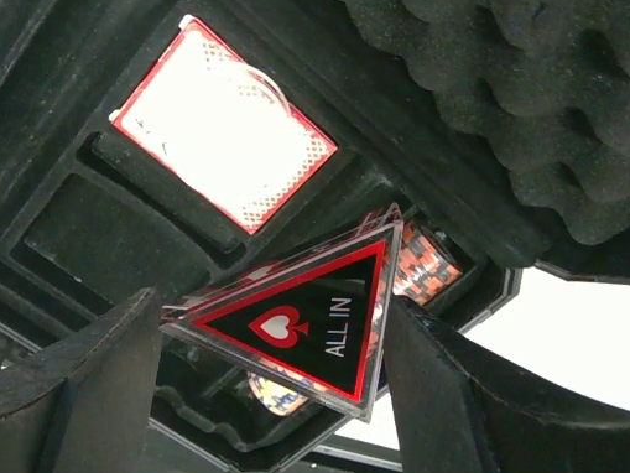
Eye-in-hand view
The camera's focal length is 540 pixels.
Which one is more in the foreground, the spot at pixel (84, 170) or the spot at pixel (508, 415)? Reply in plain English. The spot at pixel (508, 415) is closest.
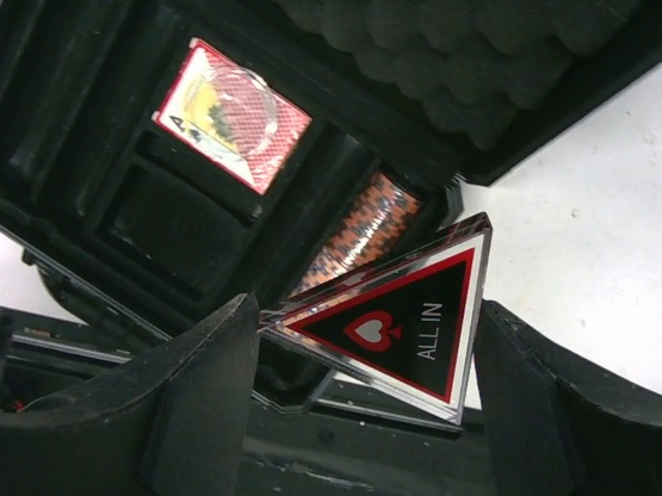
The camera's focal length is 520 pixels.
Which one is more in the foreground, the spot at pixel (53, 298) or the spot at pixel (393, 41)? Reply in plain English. The spot at pixel (393, 41) is closest.
